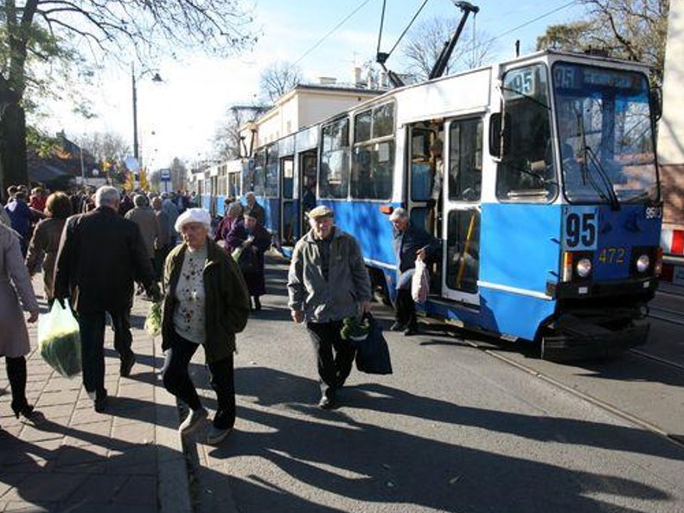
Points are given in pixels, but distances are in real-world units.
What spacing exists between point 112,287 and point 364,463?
102 inches

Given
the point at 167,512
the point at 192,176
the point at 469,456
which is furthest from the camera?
the point at 192,176

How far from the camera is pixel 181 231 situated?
4164mm

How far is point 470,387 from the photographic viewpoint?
18.4 feet

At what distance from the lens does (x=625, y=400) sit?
17.2 ft

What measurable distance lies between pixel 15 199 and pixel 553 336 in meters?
10.8

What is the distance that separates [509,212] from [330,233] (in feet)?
7.32

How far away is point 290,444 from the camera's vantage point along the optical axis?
444 cm

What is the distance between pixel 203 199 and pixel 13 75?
68.0 feet

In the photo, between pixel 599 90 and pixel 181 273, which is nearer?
pixel 181 273

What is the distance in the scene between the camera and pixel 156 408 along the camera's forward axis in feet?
16.2

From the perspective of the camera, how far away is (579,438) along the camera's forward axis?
4484 mm

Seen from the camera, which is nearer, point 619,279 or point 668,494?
point 668,494

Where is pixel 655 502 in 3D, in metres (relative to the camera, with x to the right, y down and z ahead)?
(1.92, 1.50, 3.57)

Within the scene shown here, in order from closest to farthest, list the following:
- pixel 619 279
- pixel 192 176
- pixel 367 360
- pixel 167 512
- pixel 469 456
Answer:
pixel 167 512
pixel 469 456
pixel 367 360
pixel 619 279
pixel 192 176

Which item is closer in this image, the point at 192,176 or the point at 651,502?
the point at 651,502

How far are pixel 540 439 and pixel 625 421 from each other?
0.87 m

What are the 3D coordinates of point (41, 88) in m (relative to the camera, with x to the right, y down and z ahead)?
(-8.40, -4.70, 16.25)

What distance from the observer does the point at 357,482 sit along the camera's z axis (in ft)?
12.7

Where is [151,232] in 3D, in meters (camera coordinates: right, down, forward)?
(-3.13, -0.40, 9.54)

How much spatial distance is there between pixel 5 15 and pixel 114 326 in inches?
477

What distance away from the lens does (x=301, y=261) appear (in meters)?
5.07

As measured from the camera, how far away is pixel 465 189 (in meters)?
7.02
